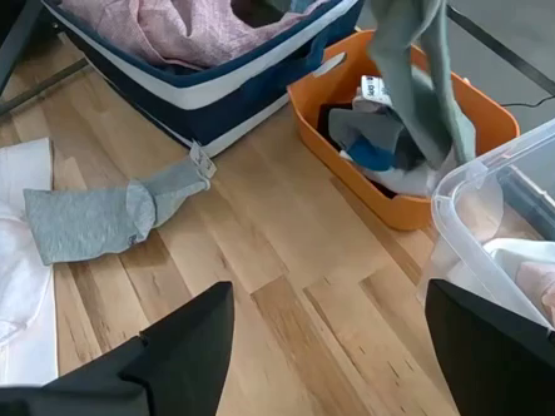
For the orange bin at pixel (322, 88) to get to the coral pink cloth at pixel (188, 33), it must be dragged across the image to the left.
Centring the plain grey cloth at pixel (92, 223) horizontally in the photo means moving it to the right.
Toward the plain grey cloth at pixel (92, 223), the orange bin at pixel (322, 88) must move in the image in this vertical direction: down.
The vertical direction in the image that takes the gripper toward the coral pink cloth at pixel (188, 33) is up.
